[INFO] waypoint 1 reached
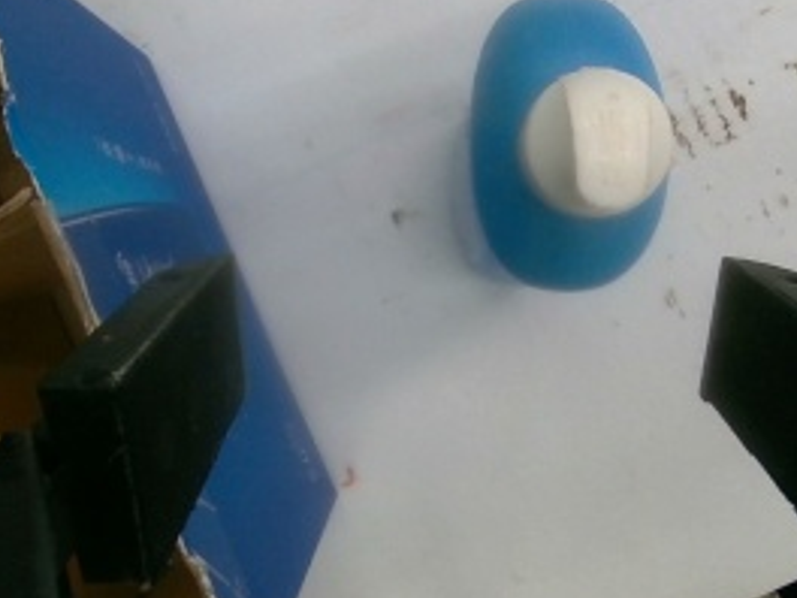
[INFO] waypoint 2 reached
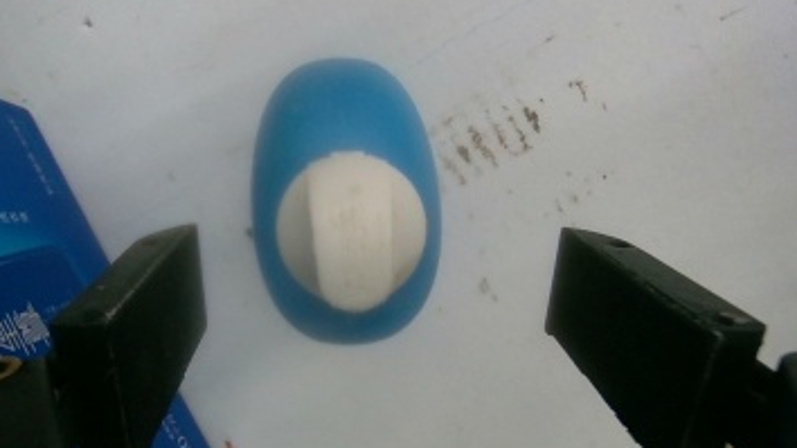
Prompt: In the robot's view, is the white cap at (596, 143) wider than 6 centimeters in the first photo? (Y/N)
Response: N.

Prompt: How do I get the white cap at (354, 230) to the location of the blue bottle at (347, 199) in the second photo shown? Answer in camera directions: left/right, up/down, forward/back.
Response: 0.1 centimeters left / 0.6 centimeters up / 0.2 centimeters forward.

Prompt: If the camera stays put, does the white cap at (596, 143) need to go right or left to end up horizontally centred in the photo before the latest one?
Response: Left.

